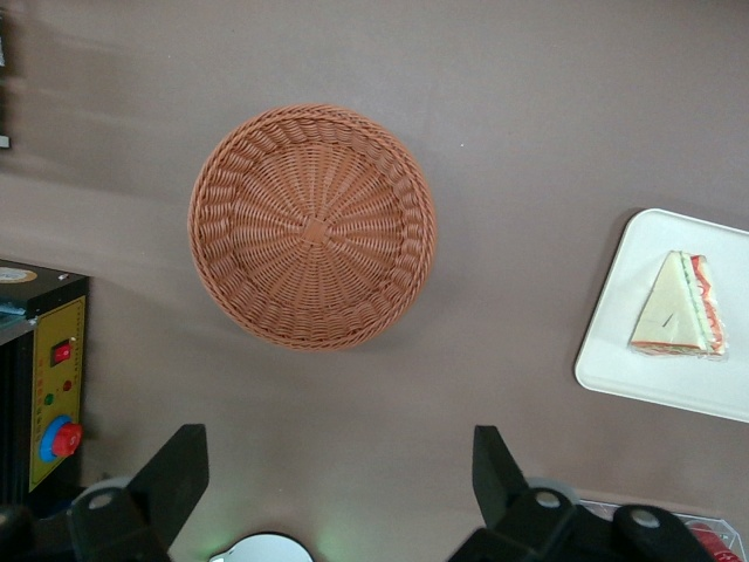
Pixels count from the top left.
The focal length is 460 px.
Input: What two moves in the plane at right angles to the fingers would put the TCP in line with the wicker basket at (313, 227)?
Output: Roughly 6.7 cm left and 5.8 cm up.
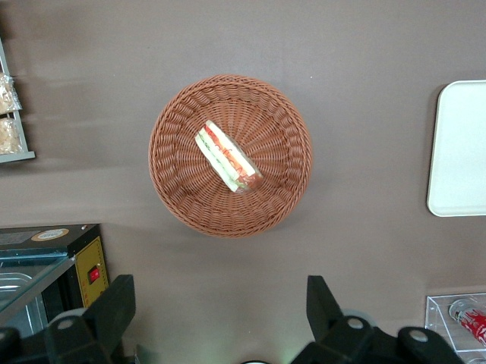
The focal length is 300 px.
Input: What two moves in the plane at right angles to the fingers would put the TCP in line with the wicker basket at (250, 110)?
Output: Roughly 2.5 cm right and 12.7 cm up.
